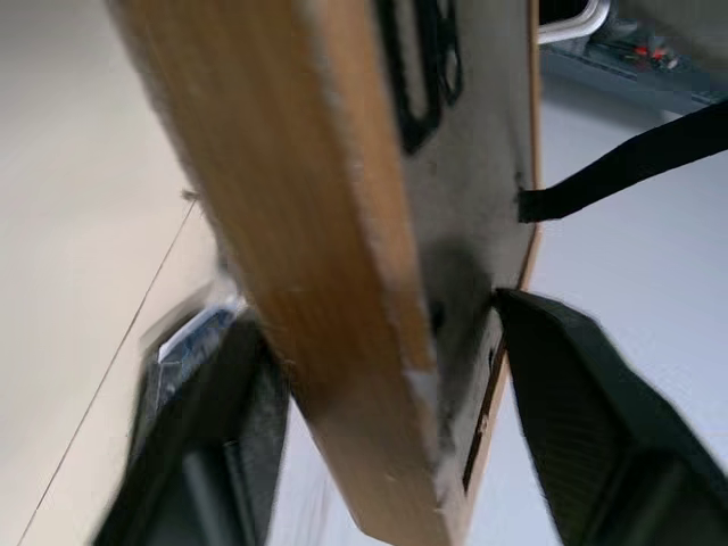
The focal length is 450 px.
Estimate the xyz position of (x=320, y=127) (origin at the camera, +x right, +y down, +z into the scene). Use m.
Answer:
(-0.004, -0.017, 0.052)

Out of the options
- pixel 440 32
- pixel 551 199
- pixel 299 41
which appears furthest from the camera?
pixel 551 199

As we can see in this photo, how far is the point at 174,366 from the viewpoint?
1.156 feet

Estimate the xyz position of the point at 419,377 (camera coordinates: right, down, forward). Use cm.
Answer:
(0.9, 1.5, 6.5)

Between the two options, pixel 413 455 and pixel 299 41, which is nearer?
pixel 299 41

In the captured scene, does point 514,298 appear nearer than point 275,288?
No

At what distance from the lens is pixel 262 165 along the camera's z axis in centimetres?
5.6

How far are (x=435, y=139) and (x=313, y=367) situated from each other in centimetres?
4.1

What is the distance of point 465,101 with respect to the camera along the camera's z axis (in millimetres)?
87

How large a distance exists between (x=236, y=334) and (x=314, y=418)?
0.020 m

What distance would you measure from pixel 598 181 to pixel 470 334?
0.060 metres

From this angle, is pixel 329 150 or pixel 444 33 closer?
pixel 329 150

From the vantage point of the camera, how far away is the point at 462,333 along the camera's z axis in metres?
0.090

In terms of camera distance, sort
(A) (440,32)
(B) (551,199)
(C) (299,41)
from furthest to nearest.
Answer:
1. (B) (551,199)
2. (A) (440,32)
3. (C) (299,41)

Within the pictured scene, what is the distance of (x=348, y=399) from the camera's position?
0.236 feet

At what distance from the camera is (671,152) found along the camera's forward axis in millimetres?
105

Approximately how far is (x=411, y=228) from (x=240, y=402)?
0.113 feet

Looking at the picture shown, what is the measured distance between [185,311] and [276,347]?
0.374 meters

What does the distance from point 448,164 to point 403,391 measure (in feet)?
0.129

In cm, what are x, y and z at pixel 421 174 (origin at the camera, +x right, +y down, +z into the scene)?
(0.9, -1.5, 6.7)

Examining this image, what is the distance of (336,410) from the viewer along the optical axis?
74 millimetres

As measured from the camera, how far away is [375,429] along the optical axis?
0.245 ft

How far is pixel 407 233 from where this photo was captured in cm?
6.1
